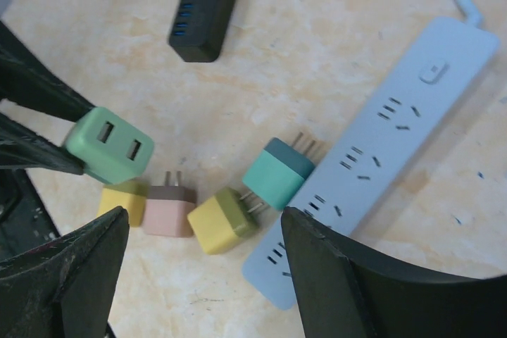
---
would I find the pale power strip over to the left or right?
right
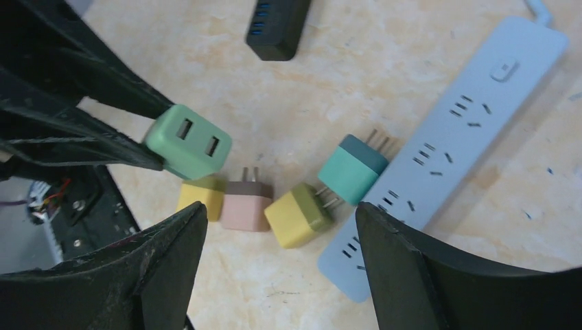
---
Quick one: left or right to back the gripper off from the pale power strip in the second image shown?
left
